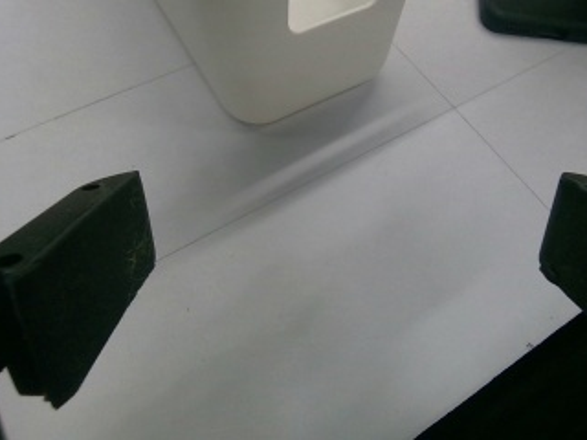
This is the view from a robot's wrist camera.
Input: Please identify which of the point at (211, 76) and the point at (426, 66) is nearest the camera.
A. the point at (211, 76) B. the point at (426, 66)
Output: A
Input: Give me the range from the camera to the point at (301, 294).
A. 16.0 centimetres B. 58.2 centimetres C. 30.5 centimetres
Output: A
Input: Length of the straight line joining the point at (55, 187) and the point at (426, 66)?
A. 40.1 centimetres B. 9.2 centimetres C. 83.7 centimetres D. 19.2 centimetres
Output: D
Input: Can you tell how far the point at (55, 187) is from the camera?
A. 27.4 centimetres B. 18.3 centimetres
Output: B
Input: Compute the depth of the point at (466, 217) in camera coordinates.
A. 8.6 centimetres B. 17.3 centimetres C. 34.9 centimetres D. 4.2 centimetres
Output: B
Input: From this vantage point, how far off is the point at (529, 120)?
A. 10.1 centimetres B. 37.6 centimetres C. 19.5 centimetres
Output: C
